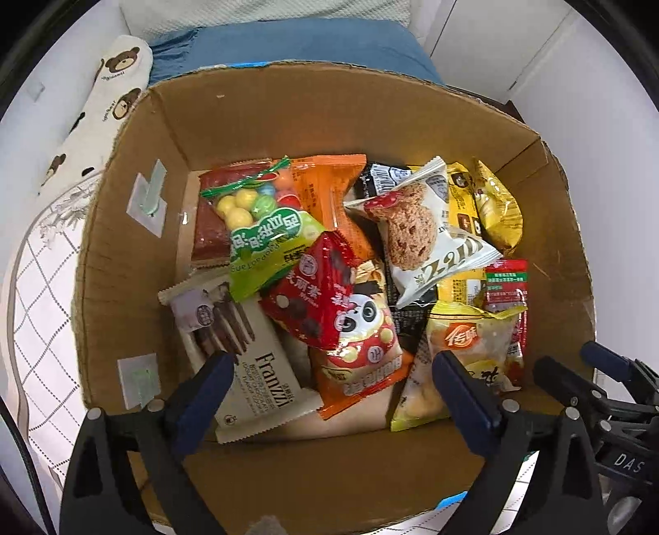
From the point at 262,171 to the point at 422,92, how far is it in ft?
0.438

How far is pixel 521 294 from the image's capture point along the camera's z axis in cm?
19.7

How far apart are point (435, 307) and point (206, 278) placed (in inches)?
5.78

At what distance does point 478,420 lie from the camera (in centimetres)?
6.5

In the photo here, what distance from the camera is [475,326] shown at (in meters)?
0.141

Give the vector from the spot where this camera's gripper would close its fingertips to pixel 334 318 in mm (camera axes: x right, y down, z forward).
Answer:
(2, -14, 4)

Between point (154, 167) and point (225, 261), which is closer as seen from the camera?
point (154, 167)

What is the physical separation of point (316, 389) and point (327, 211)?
4.95 inches

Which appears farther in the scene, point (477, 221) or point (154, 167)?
point (477, 221)

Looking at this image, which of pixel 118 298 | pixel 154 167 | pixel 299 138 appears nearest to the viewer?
pixel 118 298

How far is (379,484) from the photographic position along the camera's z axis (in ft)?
0.349

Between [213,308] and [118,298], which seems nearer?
[118,298]

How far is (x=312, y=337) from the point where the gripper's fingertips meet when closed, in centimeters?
1.4

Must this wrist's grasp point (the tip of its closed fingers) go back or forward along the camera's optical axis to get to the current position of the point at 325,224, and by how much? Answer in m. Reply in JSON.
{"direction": "forward", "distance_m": 0.038}

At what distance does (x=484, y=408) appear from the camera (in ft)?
0.216

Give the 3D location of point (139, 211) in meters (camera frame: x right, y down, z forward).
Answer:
(-0.124, -0.044, 0.124)

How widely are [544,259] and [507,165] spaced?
0.109m

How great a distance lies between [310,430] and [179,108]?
260mm

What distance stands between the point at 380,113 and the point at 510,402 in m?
0.192

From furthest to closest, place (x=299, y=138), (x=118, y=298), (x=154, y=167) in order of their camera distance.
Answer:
(x=299, y=138), (x=154, y=167), (x=118, y=298)

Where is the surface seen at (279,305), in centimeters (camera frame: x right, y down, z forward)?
(-3.1, 1.6, 14.7)

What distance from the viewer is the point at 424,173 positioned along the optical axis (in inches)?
6.50

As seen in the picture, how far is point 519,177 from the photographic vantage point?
19.4cm

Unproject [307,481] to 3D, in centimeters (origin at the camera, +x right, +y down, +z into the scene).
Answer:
(-1.5, 12.0, 11.4)

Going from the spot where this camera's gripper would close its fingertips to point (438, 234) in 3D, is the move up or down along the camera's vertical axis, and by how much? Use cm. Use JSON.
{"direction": "up", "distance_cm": 6.2}

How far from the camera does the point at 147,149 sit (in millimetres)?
119

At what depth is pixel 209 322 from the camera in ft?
0.489
